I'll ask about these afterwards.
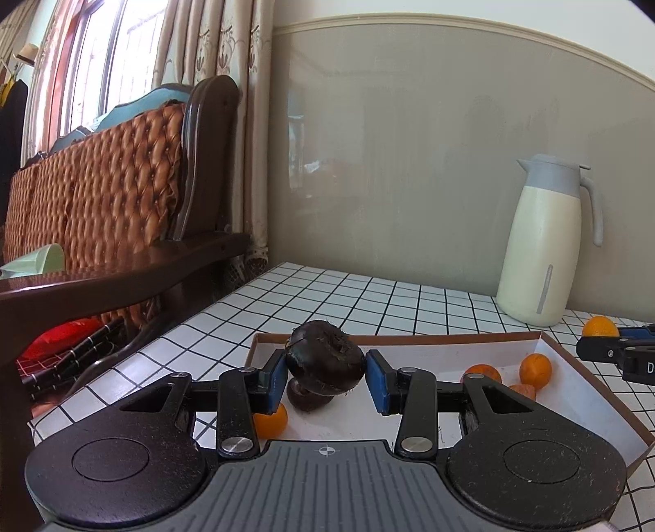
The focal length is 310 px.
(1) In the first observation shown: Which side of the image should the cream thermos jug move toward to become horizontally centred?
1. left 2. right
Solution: 1.
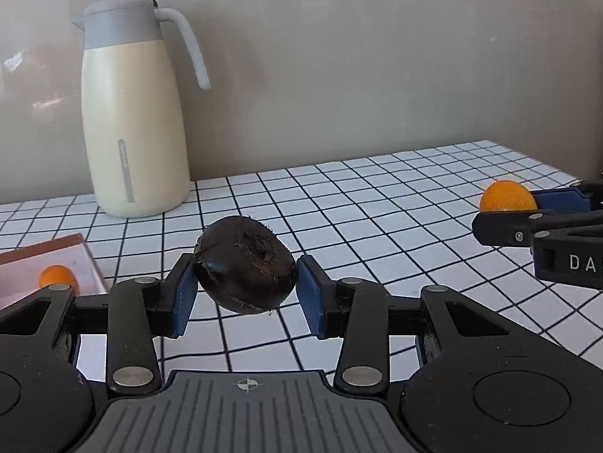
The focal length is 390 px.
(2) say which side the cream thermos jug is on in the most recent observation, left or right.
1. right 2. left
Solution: 2.
